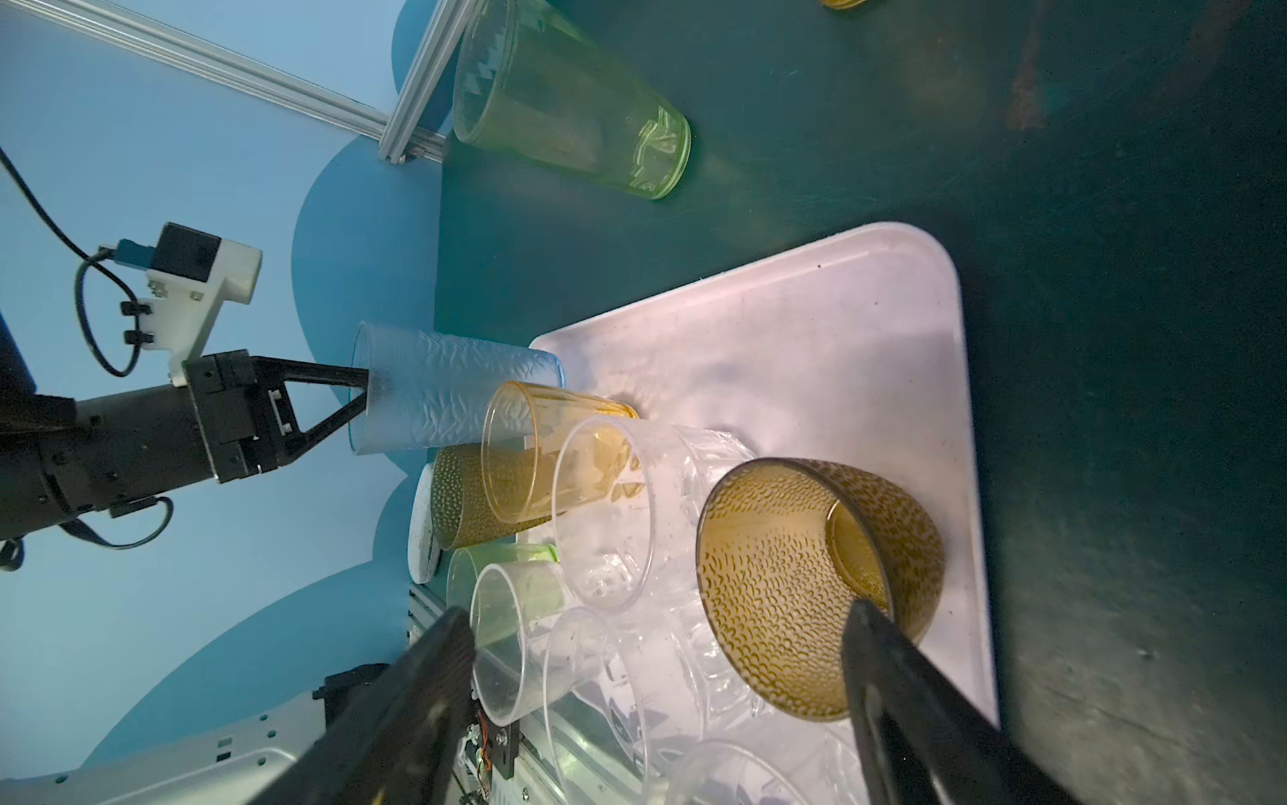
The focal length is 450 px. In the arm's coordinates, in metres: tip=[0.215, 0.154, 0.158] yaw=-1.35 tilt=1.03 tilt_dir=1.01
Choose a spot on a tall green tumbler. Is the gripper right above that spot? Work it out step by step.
Tall green tumbler: at (552, 102)
Spot straight below the gripper: (915, 541)
Error right in the image ≈ -0.120 m
Error up in the image ≈ 0.211 m
Image right, in the arm's axes = (cos(yaw), sin(yaw)) = (cos(-1.35), sin(-1.35)) = (0.219, -0.976)
Image up, in the arm's axes = (-sin(yaw), cos(yaw)) = (0.976, 0.219)
Move = error right × image right + error up × image up = -0.120 × (0.219, -0.976) + 0.211 × (0.976, 0.219) = (0.180, 0.163) m
Target = tip + move = (0.215, 0.154) + (0.180, 0.163) = (0.395, 0.317) m
Distance to move = √(0.180² + 0.163²) = 0.243 m
Lined up (within 0.02 m)? 0.243 ≥ 0.02, so no
